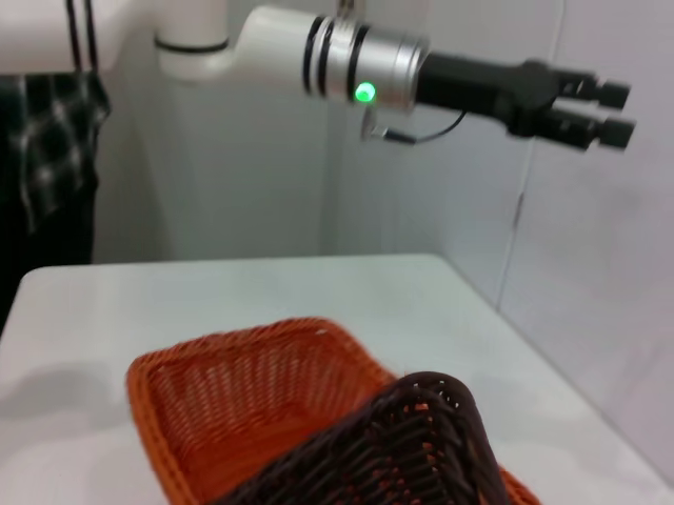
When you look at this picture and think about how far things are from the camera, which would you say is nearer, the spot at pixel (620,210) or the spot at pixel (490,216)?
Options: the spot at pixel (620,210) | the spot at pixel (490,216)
the spot at pixel (620,210)
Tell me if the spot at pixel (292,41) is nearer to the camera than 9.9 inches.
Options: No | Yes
No
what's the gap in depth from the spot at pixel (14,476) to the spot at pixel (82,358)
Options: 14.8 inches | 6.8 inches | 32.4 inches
6.8 inches
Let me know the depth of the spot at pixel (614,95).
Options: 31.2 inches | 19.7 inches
19.7 inches
